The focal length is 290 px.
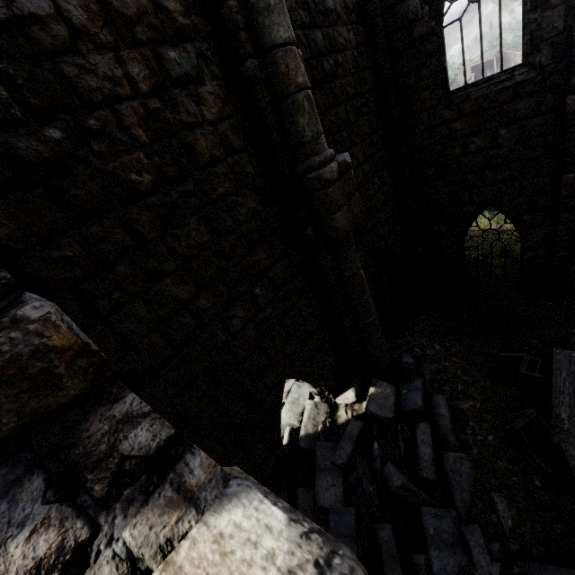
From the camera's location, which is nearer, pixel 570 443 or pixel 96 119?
pixel 96 119

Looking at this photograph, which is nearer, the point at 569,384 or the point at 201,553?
the point at 201,553

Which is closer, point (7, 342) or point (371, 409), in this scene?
point (7, 342)

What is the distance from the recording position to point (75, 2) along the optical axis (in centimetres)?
284

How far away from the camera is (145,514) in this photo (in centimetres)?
110

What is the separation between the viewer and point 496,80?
6691 millimetres

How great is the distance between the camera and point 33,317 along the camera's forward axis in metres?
1.17

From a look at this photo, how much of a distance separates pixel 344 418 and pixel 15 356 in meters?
6.40

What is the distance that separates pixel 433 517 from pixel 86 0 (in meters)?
8.16

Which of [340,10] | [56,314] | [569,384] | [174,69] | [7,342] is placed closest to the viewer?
[7,342]

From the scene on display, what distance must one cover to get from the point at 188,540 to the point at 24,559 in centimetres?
56

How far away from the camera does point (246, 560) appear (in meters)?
0.94

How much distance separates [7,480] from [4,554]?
0.24m

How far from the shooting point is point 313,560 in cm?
89

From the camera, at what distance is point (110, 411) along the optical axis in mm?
1331

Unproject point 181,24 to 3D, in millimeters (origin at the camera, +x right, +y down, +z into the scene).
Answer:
(-1355, -3344, 3658)

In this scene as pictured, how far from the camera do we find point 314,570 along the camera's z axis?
87cm

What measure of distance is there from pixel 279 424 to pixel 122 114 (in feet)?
17.6

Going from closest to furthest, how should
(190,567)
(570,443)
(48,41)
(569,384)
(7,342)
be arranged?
(190,567)
(7,342)
(48,41)
(570,443)
(569,384)

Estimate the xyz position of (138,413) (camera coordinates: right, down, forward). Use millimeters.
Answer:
(-687, 584, 1329)

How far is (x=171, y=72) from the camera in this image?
3.59 meters

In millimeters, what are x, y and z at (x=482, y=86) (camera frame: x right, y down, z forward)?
(4641, -4791, 6859)

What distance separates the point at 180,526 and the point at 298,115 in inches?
202
